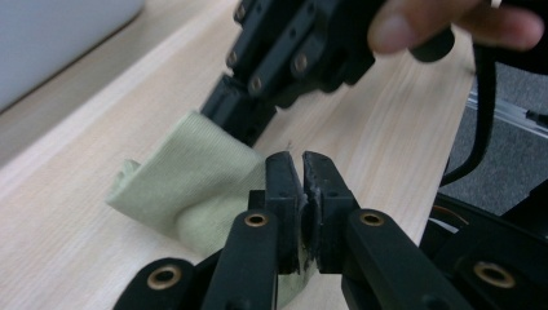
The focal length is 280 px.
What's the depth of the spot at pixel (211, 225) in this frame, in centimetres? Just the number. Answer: 9.6
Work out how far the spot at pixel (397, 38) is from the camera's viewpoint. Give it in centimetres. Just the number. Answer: 9.4
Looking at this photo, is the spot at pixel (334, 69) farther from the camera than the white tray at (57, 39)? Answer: no
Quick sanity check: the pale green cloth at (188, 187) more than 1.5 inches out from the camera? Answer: yes
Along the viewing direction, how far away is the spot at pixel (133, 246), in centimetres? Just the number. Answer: 13.5
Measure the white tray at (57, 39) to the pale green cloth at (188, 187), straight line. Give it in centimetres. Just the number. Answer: 15.0
